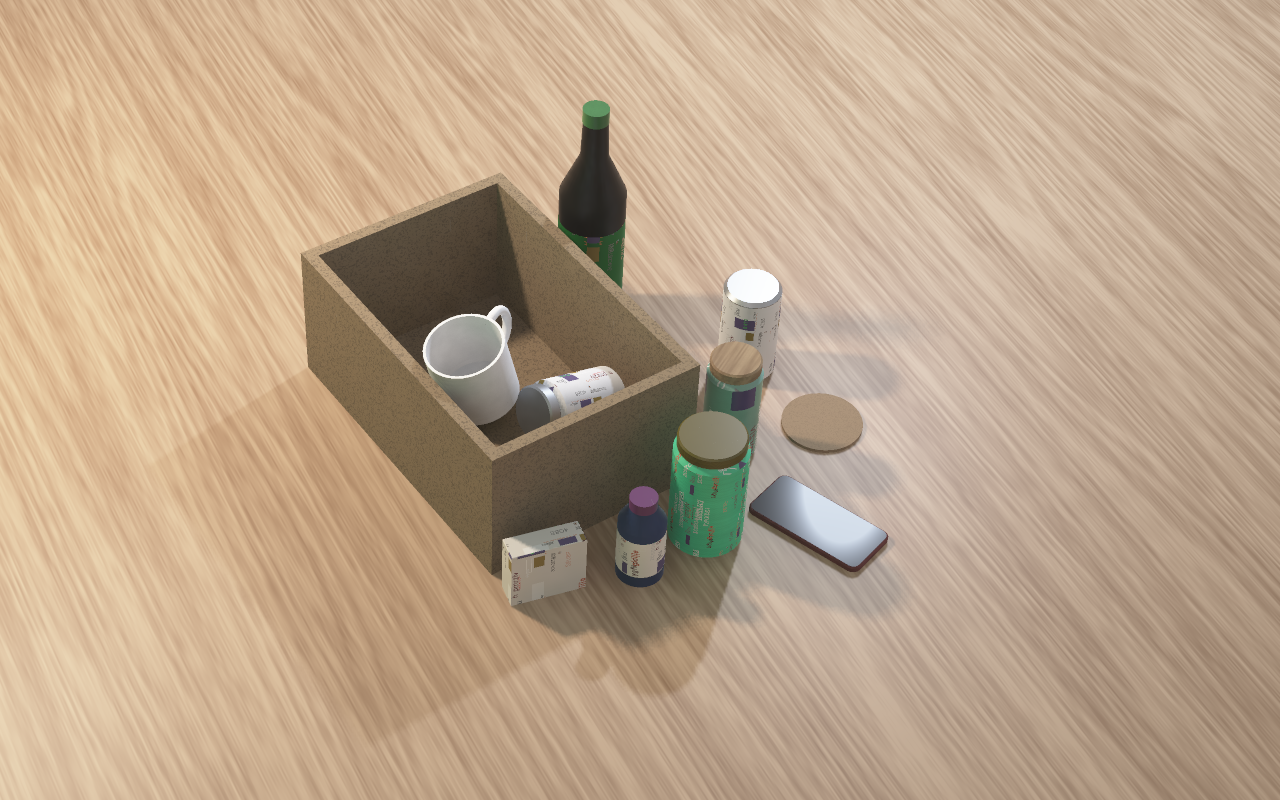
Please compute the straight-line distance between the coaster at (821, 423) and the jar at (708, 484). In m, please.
0.28 m
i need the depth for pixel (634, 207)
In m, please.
3.09 m
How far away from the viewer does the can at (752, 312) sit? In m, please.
2.79 m
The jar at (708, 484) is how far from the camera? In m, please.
2.59 m
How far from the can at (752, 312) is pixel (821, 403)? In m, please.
0.14 m
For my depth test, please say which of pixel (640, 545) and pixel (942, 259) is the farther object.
pixel (942, 259)
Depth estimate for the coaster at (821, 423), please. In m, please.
2.82 m
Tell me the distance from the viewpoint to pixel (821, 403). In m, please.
2.85 m
